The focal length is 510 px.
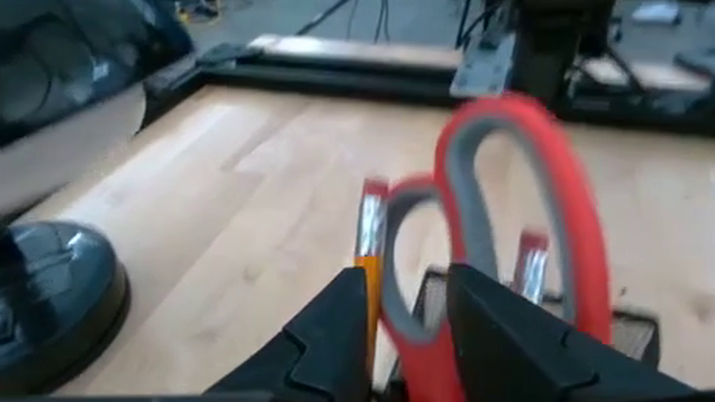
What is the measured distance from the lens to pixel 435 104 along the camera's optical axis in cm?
50.5

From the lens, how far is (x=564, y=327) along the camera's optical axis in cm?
7.4

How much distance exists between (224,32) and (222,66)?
10.447 feet

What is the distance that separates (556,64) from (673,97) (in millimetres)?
112

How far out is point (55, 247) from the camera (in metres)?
0.306

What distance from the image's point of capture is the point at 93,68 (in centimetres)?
12.9

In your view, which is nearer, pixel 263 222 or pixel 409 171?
pixel 263 222

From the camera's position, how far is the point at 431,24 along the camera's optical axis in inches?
126.58

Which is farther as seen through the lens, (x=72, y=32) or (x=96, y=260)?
(x=96, y=260)

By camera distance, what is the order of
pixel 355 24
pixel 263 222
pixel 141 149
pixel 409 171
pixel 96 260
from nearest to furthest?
pixel 96 260 < pixel 263 222 < pixel 409 171 < pixel 141 149 < pixel 355 24

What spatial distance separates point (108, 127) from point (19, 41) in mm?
30

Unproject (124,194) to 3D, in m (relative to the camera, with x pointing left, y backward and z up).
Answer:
(0.187, -0.405, 0.005)

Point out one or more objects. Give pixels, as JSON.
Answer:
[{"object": "red-handled scissors", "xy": [509, 235]}]

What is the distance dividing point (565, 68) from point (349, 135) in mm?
207

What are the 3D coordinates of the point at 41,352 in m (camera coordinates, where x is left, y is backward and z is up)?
(0.156, -0.249, -0.075)

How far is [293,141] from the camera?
467 millimetres

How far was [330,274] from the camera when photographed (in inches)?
12.70

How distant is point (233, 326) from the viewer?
291mm
